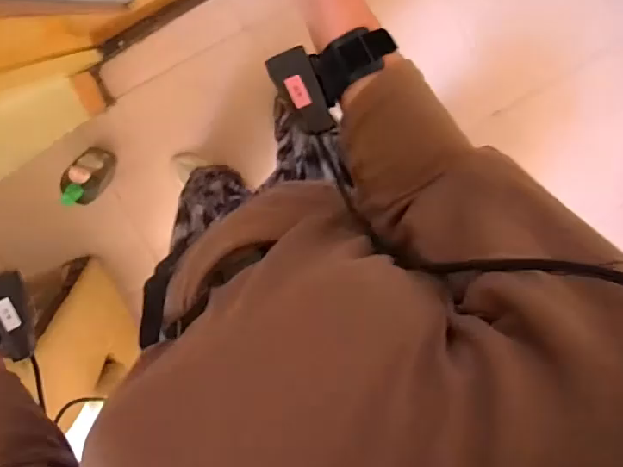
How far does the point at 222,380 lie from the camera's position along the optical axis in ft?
0.845

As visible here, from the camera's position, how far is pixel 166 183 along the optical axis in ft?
4.112

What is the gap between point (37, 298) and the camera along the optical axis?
1.115 meters

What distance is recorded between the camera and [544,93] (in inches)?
49.08

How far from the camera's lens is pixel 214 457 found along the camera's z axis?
0.219 m

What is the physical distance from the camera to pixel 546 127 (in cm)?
129.1

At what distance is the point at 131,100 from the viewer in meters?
1.214
